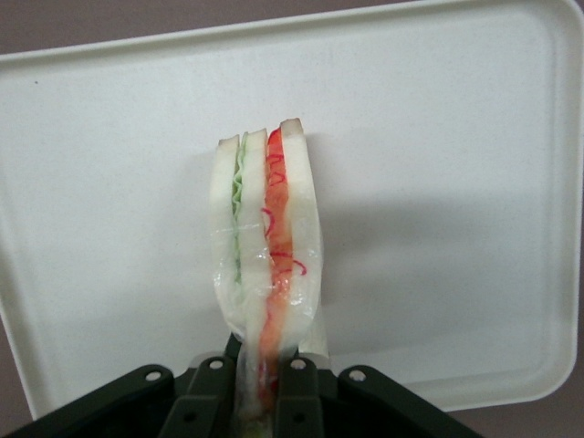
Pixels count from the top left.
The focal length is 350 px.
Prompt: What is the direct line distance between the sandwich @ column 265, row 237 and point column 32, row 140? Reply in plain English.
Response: That's roughly 7.3in.

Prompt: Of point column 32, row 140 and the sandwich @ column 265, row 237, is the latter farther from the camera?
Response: No.

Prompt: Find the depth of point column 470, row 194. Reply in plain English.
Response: That's 9.0in.

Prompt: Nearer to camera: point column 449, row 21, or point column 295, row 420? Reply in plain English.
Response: Point column 295, row 420 is in front.

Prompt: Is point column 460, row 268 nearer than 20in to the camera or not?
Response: Yes.

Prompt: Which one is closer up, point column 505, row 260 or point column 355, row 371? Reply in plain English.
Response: Point column 355, row 371 is closest.

